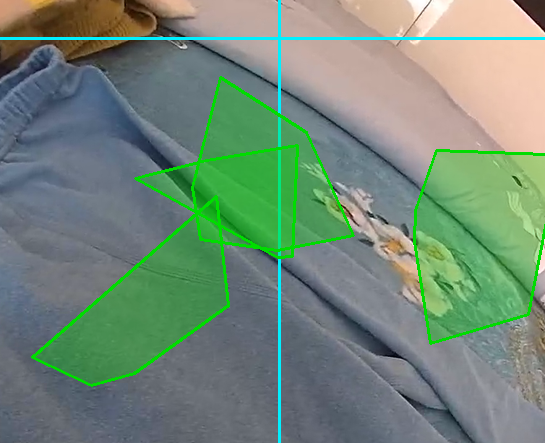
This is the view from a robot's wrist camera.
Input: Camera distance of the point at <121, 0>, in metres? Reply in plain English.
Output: About 0.387m from the camera.
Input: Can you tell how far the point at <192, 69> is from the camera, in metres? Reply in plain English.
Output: It's 0.459m away.
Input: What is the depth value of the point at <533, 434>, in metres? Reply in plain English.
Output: Roughly 0.346m from the viewpoint.
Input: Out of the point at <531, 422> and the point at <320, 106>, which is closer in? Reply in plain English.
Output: The closer one is the point at <531, 422>.
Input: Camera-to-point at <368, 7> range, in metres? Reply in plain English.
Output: Its depth is about 1.614m.
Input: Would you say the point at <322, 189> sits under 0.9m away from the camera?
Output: Yes.
